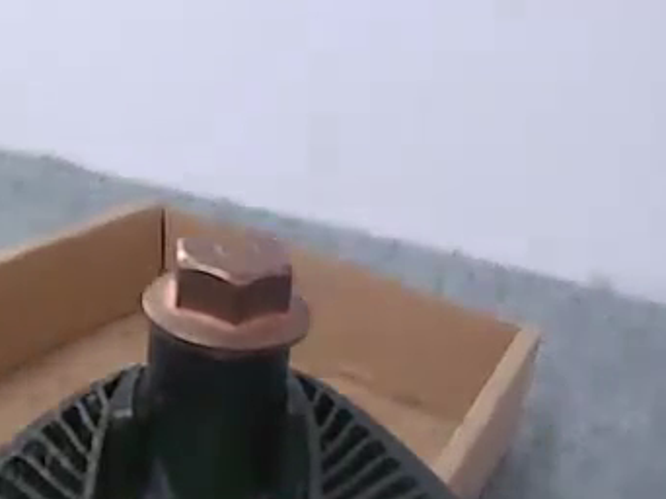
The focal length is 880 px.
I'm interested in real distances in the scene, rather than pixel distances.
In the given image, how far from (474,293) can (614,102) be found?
0.362ft

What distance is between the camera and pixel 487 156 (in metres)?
0.449

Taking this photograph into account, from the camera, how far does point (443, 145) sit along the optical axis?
1.488 feet

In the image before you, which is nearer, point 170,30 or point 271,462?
point 271,462

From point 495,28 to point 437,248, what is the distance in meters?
0.118

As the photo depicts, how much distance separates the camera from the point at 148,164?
0.506m

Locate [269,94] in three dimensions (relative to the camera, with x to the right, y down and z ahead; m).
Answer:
(-0.034, -0.083, 0.469)

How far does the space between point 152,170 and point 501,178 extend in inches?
7.76

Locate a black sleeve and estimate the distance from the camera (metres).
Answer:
(217,404), 0.111 metres

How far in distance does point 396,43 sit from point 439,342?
7.37 inches

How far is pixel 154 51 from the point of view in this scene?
476 millimetres

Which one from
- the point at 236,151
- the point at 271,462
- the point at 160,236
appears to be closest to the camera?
the point at 271,462

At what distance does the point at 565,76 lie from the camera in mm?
423

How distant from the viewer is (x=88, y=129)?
508mm

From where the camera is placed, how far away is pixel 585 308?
44.0 centimetres

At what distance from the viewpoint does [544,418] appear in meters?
0.349

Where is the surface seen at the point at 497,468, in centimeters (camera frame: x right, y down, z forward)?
(5.5, 7.4, 31.3)

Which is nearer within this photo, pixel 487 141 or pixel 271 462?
pixel 271 462
